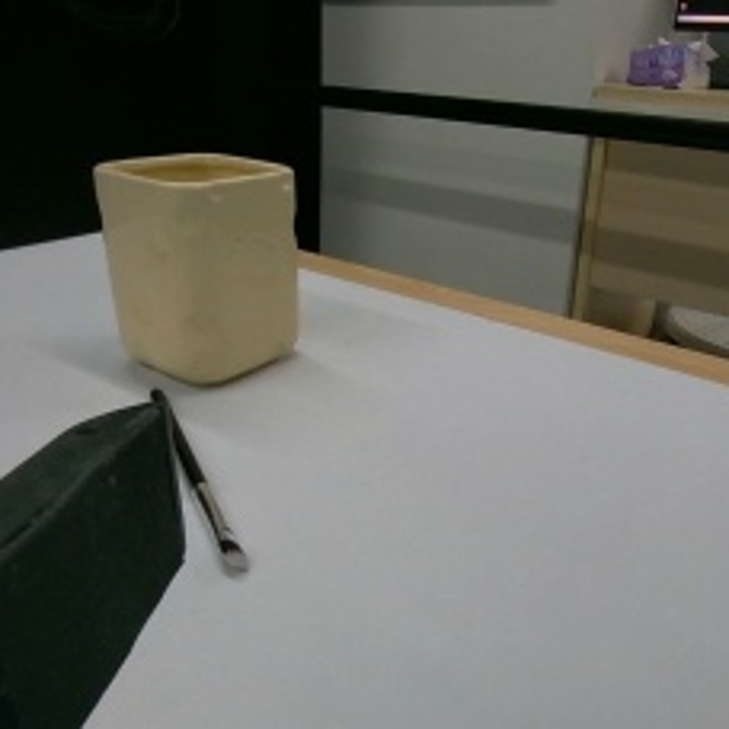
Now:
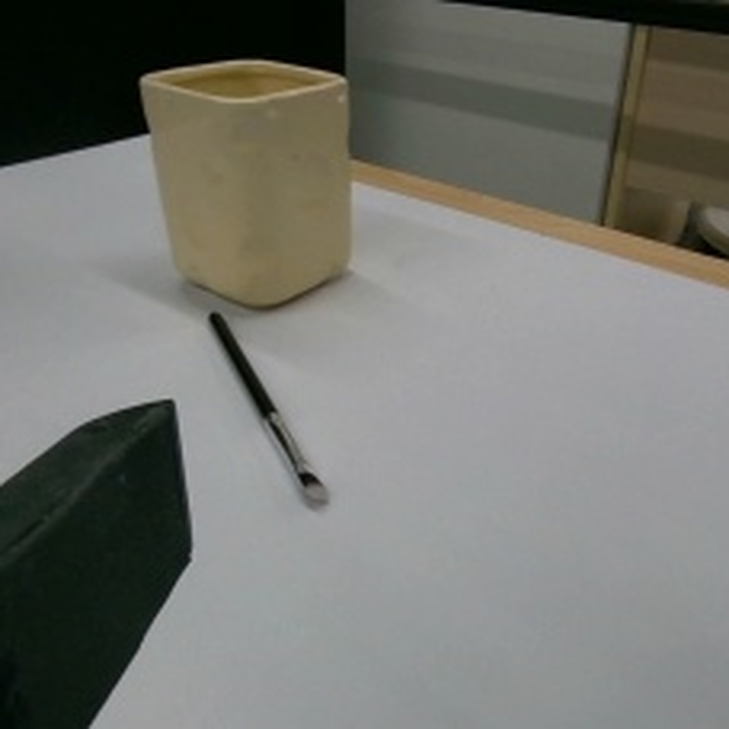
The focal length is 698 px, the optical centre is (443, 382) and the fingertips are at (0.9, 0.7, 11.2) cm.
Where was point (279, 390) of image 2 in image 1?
[210, 462]
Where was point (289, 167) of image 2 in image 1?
[233, 248]
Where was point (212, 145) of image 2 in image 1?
[158, 226]
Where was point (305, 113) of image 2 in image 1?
[249, 198]
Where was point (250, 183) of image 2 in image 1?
[193, 262]
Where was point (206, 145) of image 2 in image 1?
[152, 226]
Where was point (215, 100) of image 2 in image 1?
[163, 185]
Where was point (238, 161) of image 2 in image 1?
[183, 241]
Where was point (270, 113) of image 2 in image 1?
[214, 197]
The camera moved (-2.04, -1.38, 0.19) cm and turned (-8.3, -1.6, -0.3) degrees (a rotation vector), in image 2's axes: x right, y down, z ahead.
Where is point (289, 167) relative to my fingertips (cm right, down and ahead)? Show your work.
In image 1: (233, 248)
Lens distortion: small
Corrected for the turn = (233, 248) rotated by (8.3, 1.6, 0.3) degrees = (247, 140)
Shift in x = 247 − 289 = -42 px
Pixels from centre = 247 − 443 = -196 px
Depth = (focal length × move right − pixels from centre × move ahead) ÷ shift = (698 × (-2.04) − (-196) × 0.19) ÷ (-42) = (-1423.92 − (-37.24)) ÷ (-42) = -1386.68 ÷ (-42) = 33.0 cm
Right of the camera = (x − centre x) × depth ÷ focal length = (289 − 443) × 33.0 ÷ 698 = -7.3 cm
Down from the camera = (y − centre y) × depth ÷ focal length = (167 − 382) × 33.0 ÷ 698 = -10.2 cm
Offset = (right, down, depth) − fingertips = (-7.3, -10.2, 33.0) − (0.9, 0.7, 11.2) = (-8.2, -10.9, 21.8) cm
Between the fingers? no
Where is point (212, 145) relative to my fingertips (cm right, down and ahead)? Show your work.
In image 1: (158, 226)
Lens distortion: small
Corrected for the turn = (158, 226) rotated by (8.3, 1.6, 0.3) degrees = (170, 116)
Shift in x = 170 − 212 = -42 px
Pixels from centre = 170 − 443 = -273 px
Depth = (focal length × move right − pixels from centre × move ahead) ÷ shift = (698 × (-2.04) − (-273) × 0.19) ÷ (-42) = (-1423.92 − (-51.87)) ÷ (-42) = -1372.05 ÷ (-42) = 32.7 cm
Right of the camera = (x − centre x) × depth ÷ focal length = (212 − 443) × 32.7 ÷ 698 = -10.8 cm
Down from the camera = (y − centre y) × depth ÷ focal length = (145 − 382) × 32.7 ÷ 698 = -11.1 cm
Offset = (right, down, depth) − fingertips = (-10.8, -11.1, 32.7) − (0.9, 0.7, 11.2) = (-11.7, -11.8, 21.5) cm
Between the fingers? no
